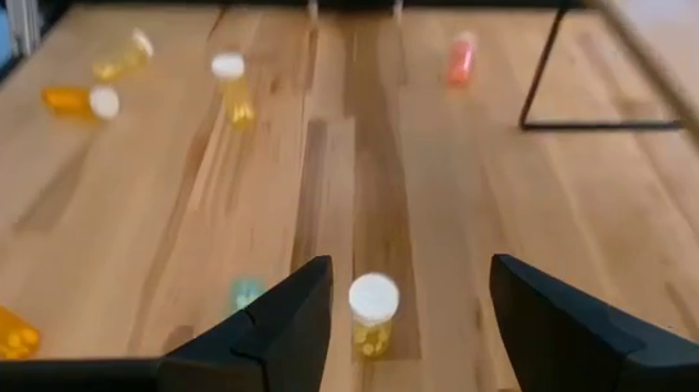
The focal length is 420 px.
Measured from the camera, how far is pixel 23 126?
1.338ft

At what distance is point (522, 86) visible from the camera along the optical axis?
43.4 centimetres

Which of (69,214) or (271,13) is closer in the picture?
(69,214)

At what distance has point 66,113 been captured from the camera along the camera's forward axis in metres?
0.418

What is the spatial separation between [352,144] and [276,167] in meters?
0.071

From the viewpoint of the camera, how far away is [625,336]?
6.1 centimetres

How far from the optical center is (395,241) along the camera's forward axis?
1.025ft

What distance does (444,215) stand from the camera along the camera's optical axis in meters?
0.328

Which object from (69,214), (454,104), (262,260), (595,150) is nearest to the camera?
(262,260)

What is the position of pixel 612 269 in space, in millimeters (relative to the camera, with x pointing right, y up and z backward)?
(194, -54, -291)

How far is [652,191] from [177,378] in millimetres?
407

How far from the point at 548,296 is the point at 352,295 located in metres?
0.150

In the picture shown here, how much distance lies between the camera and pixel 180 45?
0.496 meters

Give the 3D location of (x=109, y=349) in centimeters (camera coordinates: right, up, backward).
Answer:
(-14.9, -9.6, -26.7)

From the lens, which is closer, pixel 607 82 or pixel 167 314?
pixel 167 314

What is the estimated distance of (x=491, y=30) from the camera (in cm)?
51.1

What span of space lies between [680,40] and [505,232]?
0.163 metres

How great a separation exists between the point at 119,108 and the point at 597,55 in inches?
20.62

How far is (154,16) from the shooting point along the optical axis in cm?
54.4

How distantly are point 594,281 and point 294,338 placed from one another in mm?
286

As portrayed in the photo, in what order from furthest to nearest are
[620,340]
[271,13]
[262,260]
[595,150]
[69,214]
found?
[271,13]
[595,150]
[69,214]
[262,260]
[620,340]

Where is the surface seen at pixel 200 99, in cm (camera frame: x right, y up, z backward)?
(-14.9, 9.7, -43.0)

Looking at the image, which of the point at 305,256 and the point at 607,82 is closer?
the point at 305,256
